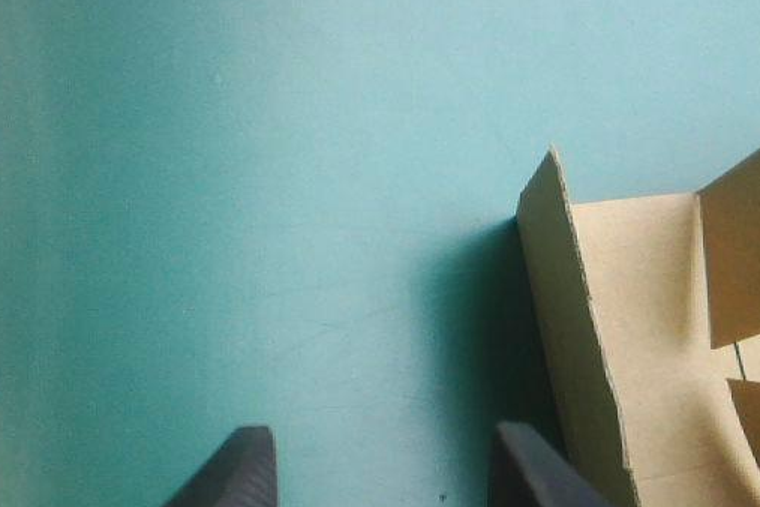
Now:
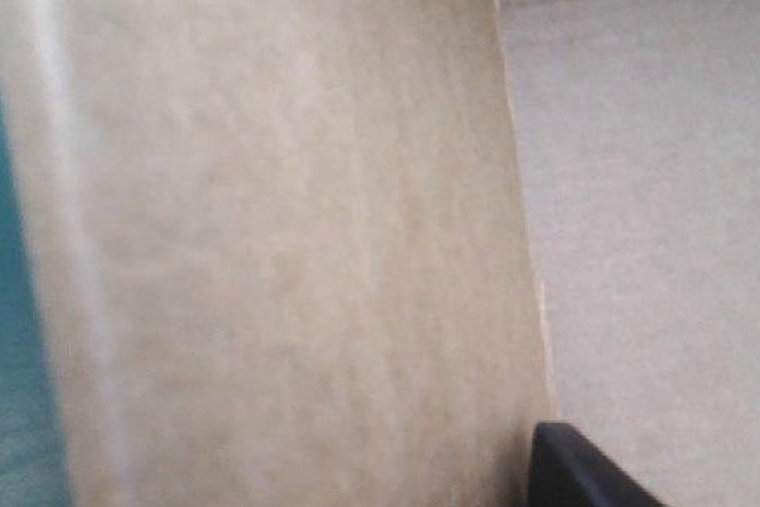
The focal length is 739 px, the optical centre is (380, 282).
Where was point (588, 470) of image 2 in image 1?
on the gripper
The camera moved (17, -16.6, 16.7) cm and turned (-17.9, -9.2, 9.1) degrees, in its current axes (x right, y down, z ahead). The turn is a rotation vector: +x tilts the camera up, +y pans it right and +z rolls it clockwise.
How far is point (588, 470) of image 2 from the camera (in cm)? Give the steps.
Match in image 1: it moves with the camera, so can't triangulate
Estimated depth ≈ 9.8 cm
